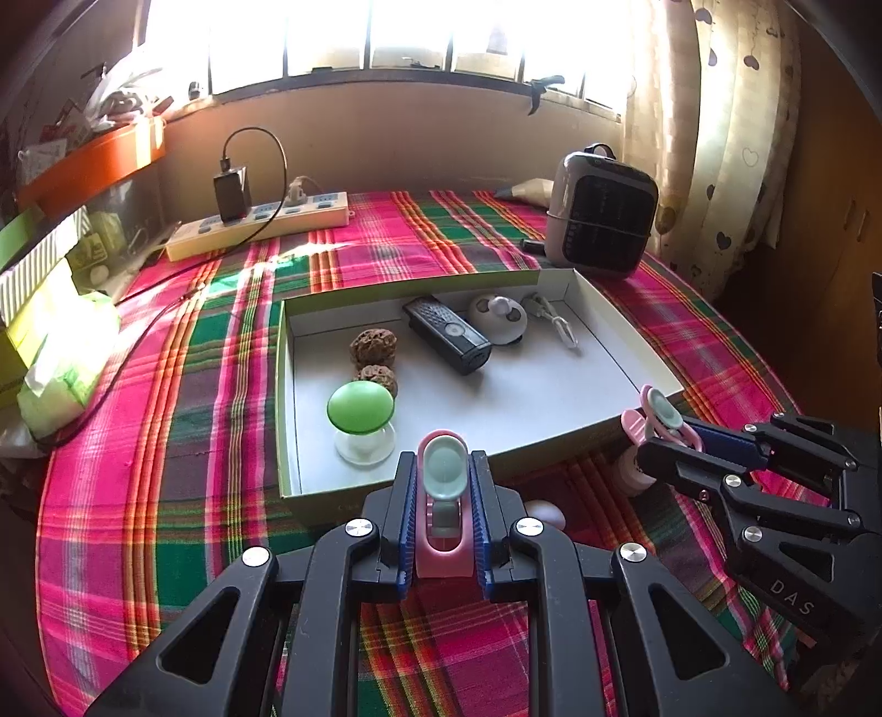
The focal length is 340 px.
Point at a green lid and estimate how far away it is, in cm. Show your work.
Location: (359, 407)
Endpoints: (327, 407), (393, 407)
Size in pixels = 393 - 327 = 66 px
Real size: about 3.3 cm
Distance = focal length * real size / size in pixels = 340 * 3.3 / 66 = 17.0 cm
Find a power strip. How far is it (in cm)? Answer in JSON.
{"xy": [323, 210], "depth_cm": 36.2}
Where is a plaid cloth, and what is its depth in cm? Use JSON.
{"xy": [160, 494], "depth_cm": 14.2}
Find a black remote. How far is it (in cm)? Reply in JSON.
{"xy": [463, 347], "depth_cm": 20.9}
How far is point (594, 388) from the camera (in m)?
0.226
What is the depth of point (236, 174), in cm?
30.4
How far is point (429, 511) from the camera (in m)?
0.102
